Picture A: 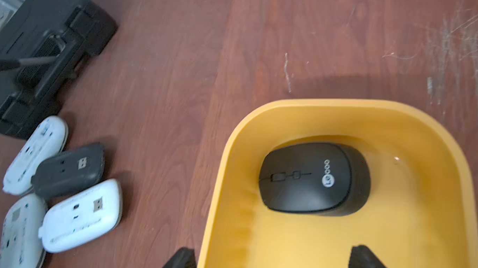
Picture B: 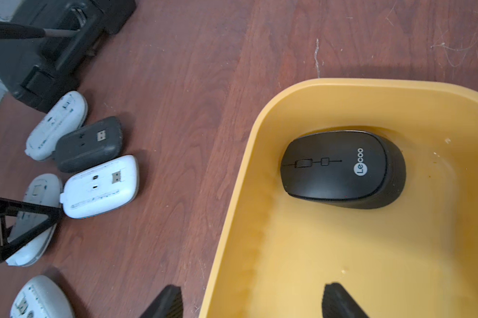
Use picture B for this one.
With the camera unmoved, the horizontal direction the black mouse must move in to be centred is left.
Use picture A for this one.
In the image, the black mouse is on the right.
